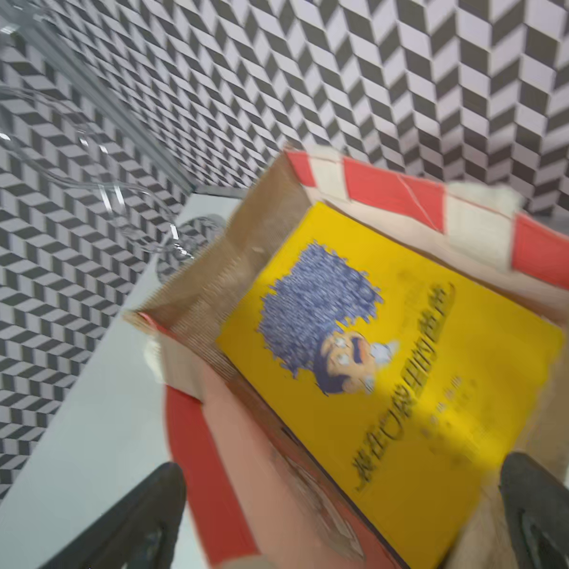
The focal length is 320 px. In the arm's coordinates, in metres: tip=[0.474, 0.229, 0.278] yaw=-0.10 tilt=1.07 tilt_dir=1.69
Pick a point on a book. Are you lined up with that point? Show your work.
Book: pixel (398, 364)
Where the gripper would land, going straight down: (386, 494)
Offset right in the picture ≈ 0.017 m
Offset up in the picture ≈ 0.067 m
Picture right, in the arm's axes = (cos(yaw), sin(yaw)) = (cos(-0.10), sin(-0.10)) = (0.995, -0.100)
Picture up, in the arm's axes = (-sin(yaw), cos(yaw)) = (0.100, 0.995)
Move = offset right × picture right + offset up × picture up = 0.017 × (0.995, -0.100) + 0.067 × (0.100, 0.995) = (0.024, 0.065) m
Target = tip + move = (0.474, 0.229) + (0.024, 0.065) = (0.498, 0.294) m
Length of the move = √(0.024² + 0.065²) = 0.069 m
Lined up (within 0.02 m)? 0.069 ≥ 0.02, so no
